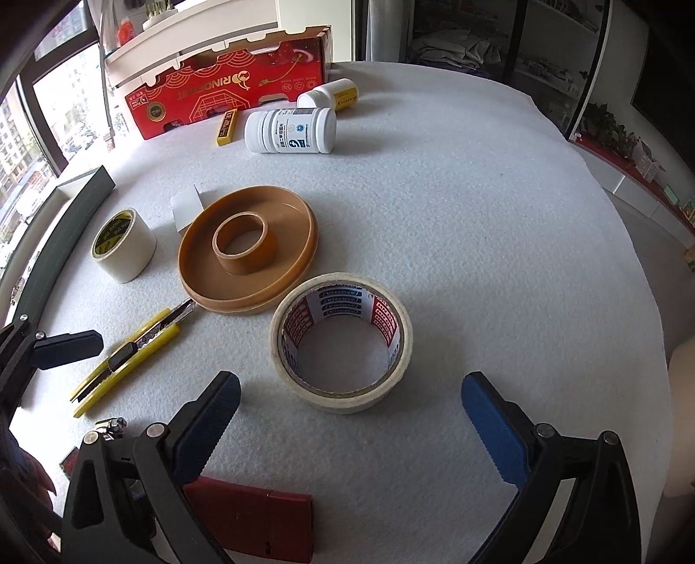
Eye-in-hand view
The red carton at [208, 93] and the tape roll at [324, 296] sit about 32.9 cm from each other.
The physical width of the tape roll at [324, 296] comes out to 5.1 cm.
The z-distance from the camera to the tape roll at [324, 296] is 10.9 cm.
